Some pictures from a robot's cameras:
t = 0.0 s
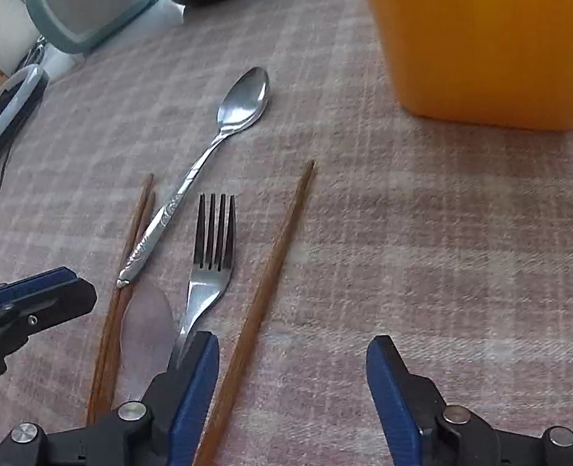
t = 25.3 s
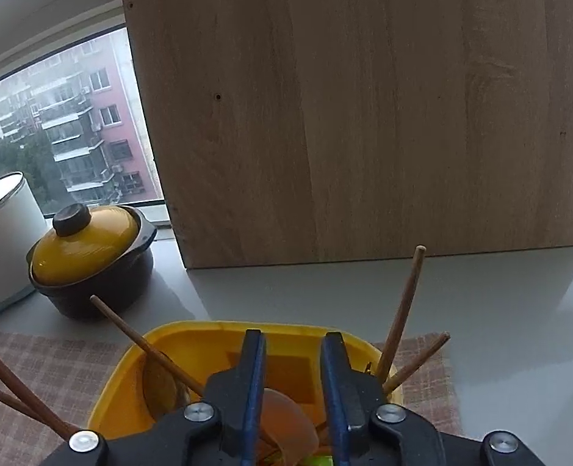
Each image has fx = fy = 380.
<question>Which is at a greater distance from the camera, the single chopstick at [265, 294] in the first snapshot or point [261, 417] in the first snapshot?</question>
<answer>The single chopstick at [265, 294] in the first snapshot.</answer>
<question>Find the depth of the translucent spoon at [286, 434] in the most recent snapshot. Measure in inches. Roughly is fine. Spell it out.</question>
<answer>Six inches.</answer>
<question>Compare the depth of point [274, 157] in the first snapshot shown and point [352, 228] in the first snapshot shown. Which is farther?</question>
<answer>Point [274, 157] in the first snapshot shown.</answer>
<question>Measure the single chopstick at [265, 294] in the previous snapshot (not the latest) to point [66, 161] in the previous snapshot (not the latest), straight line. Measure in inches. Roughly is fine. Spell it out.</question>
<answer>Ten inches.</answer>
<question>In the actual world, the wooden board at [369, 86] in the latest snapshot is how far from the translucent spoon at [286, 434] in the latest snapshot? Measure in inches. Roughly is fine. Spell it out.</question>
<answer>Twelve inches.</answer>
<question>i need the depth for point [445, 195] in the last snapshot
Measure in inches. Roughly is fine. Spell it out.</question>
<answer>Fifteen inches.</answer>
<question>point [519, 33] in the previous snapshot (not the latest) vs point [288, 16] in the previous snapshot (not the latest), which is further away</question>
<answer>Point [288, 16] in the previous snapshot (not the latest).</answer>
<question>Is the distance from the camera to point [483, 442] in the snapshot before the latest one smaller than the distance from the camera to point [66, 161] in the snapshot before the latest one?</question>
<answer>Yes.</answer>
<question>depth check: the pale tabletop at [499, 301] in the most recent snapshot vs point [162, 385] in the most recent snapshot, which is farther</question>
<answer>The pale tabletop at [499, 301] in the most recent snapshot.</answer>
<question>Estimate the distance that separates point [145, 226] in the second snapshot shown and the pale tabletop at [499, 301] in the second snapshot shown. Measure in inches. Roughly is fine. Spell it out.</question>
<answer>Sixteen inches.</answer>
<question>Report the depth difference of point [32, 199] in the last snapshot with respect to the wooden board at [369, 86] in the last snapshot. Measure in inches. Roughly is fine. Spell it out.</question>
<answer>Six inches.</answer>
